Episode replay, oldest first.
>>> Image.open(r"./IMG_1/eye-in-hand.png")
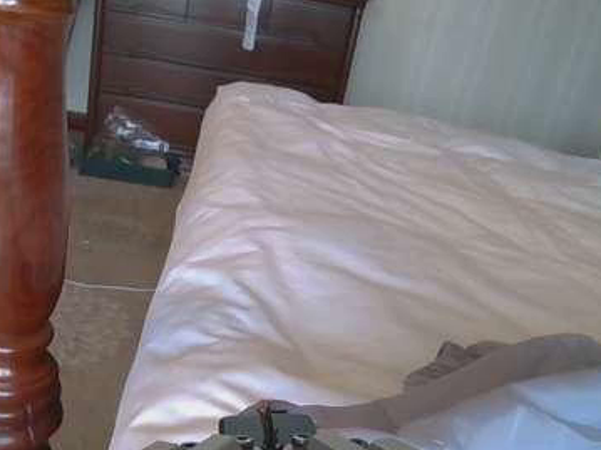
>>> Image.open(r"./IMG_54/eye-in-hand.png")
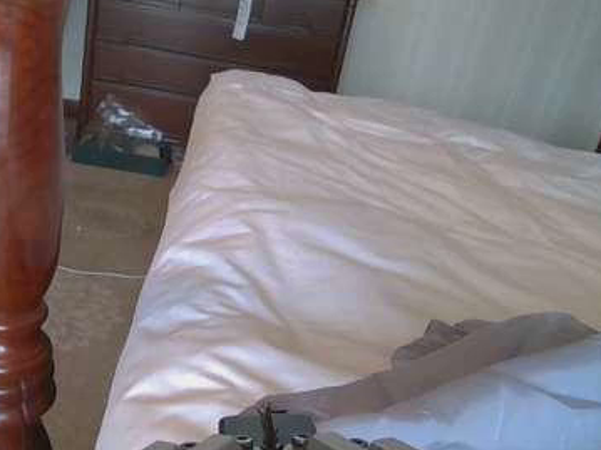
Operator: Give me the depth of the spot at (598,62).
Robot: 3730 millimetres
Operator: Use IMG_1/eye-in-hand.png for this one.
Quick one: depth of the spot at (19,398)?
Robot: 580 millimetres
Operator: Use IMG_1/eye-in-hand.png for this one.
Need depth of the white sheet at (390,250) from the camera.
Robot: 697 millimetres
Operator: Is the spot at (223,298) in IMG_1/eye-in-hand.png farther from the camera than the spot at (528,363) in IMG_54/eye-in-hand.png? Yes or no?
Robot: yes
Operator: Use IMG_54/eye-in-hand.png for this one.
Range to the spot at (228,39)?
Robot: 2990 millimetres
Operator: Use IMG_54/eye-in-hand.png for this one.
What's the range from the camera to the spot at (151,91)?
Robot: 3026 millimetres
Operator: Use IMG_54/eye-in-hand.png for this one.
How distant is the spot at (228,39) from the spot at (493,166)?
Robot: 2001 millimetres
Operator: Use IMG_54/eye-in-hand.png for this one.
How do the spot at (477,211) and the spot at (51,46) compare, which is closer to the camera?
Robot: the spot at (51,46)
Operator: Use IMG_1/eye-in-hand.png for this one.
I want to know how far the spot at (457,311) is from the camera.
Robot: 599 millimetres
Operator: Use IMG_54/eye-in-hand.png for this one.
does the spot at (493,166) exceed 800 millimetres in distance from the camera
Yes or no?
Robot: yes
